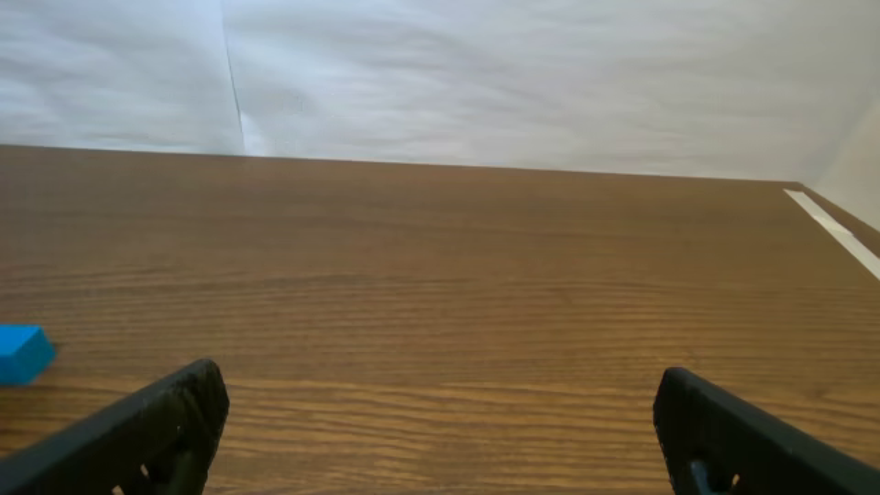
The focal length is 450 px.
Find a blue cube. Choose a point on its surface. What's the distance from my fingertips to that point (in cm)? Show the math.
Where the fingertips would meet: pixel (439, 390), depth ≈ 9.9 cm
Blue cube: pixel (25, 348), depth ≈ 28.3 cm
Ahead = object depth - fingertip depth = 28.3 - 9.9 = 18.4 cm
Right of the fingertips ≈ -26.2 cm
Down from the fingertips ≈ 3.0 cm
Total distance = √(ahead² + right² + down²) = √(18.4² + (-26.2)² + 3.0²) = 32.2 cm
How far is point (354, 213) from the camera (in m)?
0.498
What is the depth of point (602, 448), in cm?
27.6
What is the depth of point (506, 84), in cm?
56.0
